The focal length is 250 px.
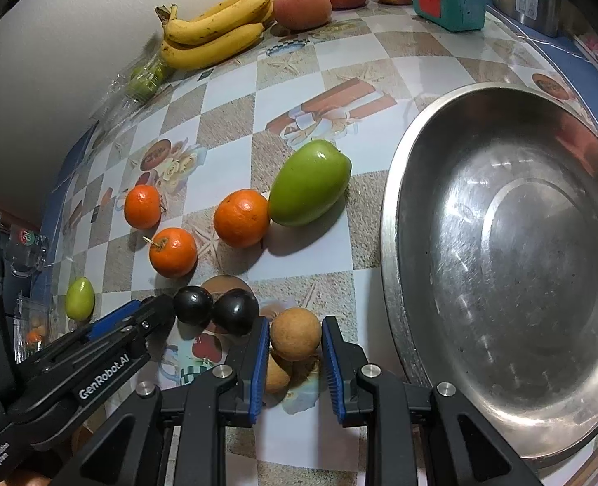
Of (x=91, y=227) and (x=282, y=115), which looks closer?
(x=282, y=115)

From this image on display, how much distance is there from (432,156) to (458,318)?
9.1cm

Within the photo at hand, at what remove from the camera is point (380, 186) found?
15.1cm

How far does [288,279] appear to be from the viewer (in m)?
0.153

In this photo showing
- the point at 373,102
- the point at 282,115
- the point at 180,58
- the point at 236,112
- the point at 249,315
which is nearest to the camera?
the point at 249,315

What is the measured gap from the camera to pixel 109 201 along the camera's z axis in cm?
26.3

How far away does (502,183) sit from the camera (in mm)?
122

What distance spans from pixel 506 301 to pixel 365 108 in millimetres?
164

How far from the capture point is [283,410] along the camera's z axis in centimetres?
12.8

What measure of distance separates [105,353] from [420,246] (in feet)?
0.528

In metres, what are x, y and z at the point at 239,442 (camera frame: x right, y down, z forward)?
(-0.040, 0.134, 0.128)

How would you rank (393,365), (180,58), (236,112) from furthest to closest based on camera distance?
(180,58)
(236,112)
(393,365)

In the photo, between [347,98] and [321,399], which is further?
[347,98]

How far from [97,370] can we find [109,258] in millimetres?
209

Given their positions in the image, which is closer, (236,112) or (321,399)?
(321,399)

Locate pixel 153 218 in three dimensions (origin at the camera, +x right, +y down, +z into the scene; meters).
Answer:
(-0.128, -0.023, 0.196)

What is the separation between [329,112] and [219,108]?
0.406ft

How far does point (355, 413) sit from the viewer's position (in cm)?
5.9

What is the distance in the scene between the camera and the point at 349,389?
67 mm

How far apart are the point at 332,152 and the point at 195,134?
0.171 metres

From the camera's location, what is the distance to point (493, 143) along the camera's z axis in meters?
0.128

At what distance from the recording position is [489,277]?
0.113 m

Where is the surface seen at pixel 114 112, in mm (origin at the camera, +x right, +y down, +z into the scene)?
(-356, -266, 349)
